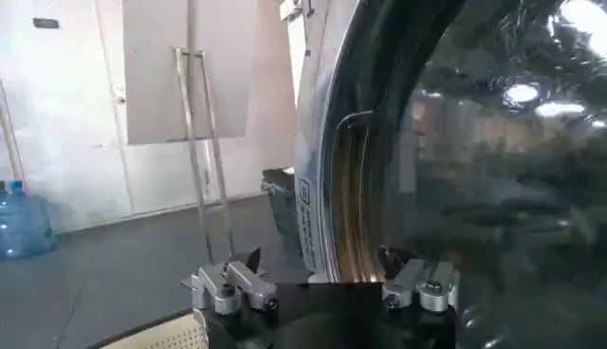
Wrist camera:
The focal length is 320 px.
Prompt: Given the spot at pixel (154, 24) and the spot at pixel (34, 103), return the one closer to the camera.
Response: the spot at pixel (154, 24)

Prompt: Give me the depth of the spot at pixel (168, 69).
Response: 1.20 m

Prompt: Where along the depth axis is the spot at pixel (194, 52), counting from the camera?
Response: 1.24 m

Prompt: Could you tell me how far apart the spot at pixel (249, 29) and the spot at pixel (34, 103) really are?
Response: 2.06 m

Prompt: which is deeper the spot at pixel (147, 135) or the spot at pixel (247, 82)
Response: the spot at pixel (247, 82)

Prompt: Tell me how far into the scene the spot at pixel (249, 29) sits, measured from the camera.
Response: 1.38 m

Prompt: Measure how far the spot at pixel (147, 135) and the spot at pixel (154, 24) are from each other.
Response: 0.40 m

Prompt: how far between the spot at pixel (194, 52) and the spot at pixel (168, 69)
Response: 0.13 m

